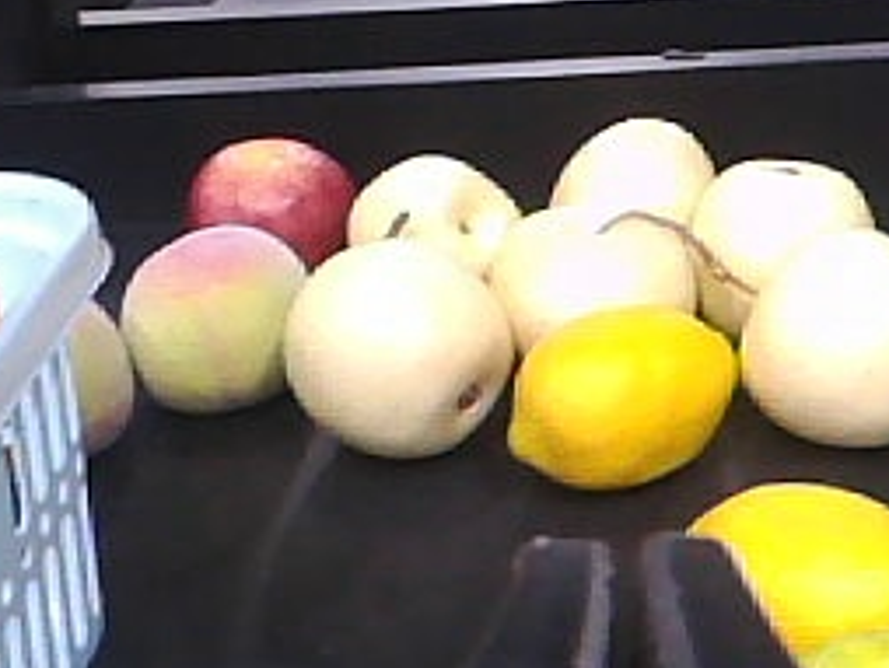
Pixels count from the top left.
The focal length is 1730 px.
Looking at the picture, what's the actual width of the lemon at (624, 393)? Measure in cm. ~7.9 cm
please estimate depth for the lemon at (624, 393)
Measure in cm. ~61.6 cm
